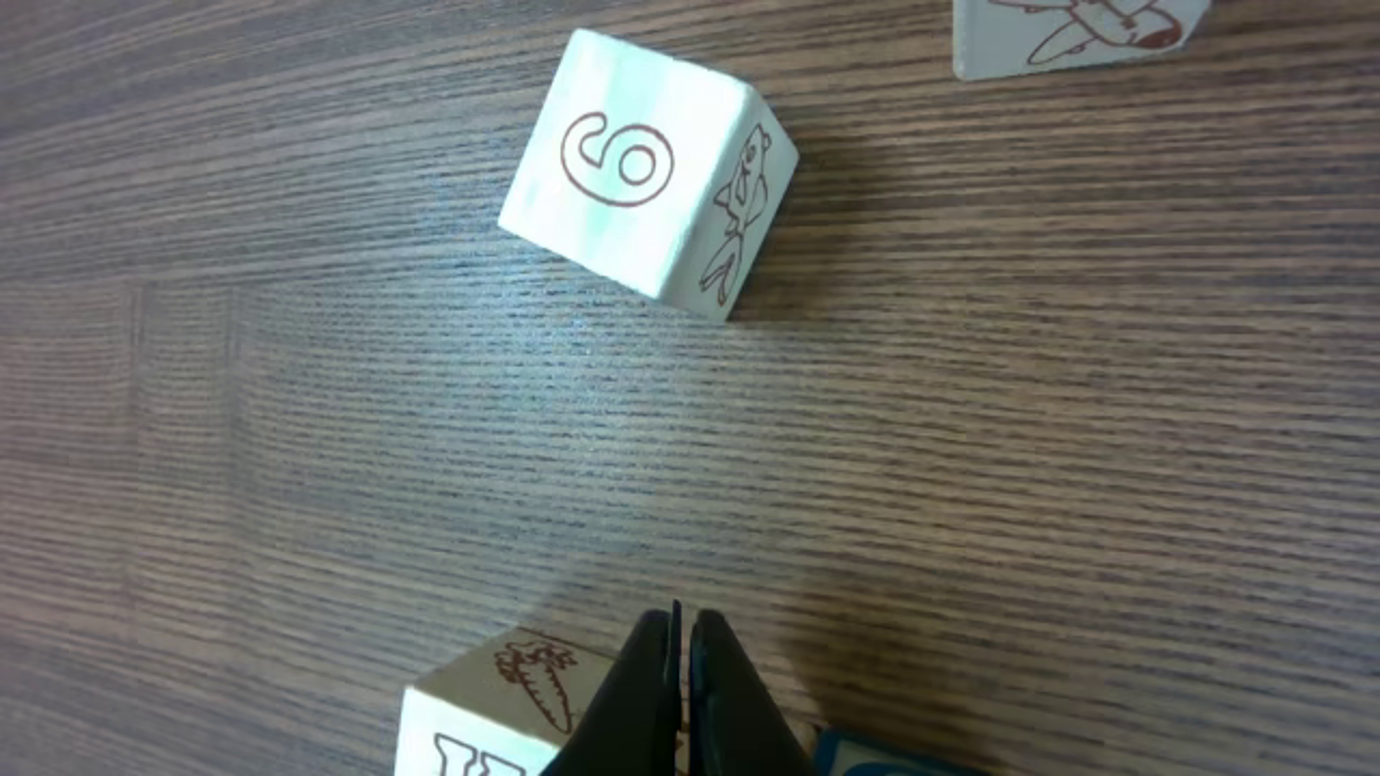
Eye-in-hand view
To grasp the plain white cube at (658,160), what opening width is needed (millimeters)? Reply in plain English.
About 38 millimetres across.
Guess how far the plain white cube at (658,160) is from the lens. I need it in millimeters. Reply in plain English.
92 millimetres.
